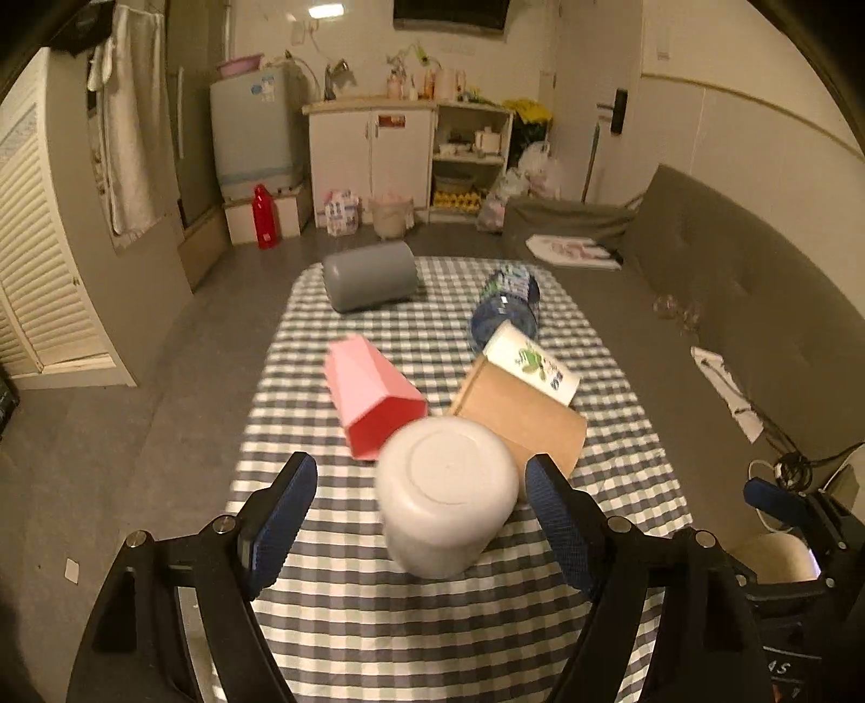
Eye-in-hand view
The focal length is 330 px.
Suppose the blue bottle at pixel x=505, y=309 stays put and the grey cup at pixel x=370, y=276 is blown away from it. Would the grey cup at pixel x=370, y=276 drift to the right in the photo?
No
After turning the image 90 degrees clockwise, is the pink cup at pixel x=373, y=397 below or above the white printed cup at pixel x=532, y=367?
Above
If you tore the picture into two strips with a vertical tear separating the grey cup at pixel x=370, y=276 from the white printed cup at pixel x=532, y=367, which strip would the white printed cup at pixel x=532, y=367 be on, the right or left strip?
Right
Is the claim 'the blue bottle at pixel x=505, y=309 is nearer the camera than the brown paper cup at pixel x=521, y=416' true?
No
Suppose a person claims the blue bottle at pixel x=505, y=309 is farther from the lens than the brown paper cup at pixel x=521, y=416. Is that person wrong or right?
Right
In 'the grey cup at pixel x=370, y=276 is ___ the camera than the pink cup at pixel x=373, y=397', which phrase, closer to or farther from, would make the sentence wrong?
Closer to
